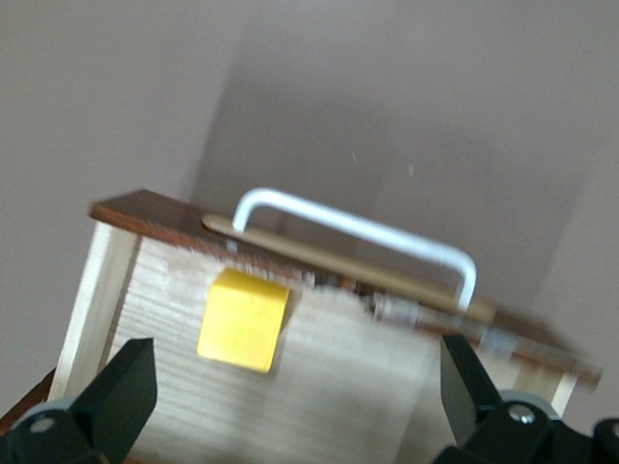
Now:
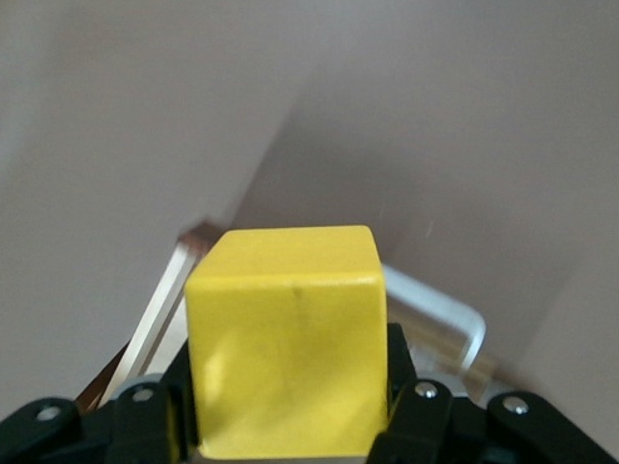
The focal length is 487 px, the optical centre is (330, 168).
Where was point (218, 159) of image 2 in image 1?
[164, 127]
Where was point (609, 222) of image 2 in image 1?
[614, 132]
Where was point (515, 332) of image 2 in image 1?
[525, 272]
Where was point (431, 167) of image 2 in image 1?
[402, 99]
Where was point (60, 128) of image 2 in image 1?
out of view
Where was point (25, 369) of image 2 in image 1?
out of view
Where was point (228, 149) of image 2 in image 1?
[173, 114]
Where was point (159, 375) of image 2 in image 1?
on the gripper
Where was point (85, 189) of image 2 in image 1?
[27, 182]
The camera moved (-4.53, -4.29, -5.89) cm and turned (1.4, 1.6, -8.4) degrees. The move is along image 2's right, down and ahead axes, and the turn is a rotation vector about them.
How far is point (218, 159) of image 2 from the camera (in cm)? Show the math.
Same point in image 1: (164, 127)
Lens distortion: small
With the camera's turn undone = (164, 127) rotated by (-1.4, -1.6, 8.4) degrees = (156, 114)
Shift in x = 156 - 218 = -62 px
Pixels from centre = 156 - 330 = -174 px
Depth = (focal length · move right - pixels from centre · move ahead) / shift = (487 · (-4.53) - (-174) · (-5.89)) / (-62) = (-2206.11 - 1024.86) / (-62) = -3230.97 / (-62) = 52.1 cm
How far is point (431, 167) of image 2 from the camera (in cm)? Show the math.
Same point in image 1: (402, 99)
Lens distortion: small
With the camera's turn undone = (402, 99) rotated by (-1.4, -1.6, 8.4) degrees = (396, 121)
Shift in y = 121 - 167 = -46 px
Pixels from centre = 121 - 168 = -47 px
Depth = (focal length · move down - pixels from centre · move ahead) / shift = (487 · (-4.29) - (-47) · (-5.89)) / (-46) = (-2089.23 - 276.83) / (-46) = -2366.06 / (-46) = 51.4 cm
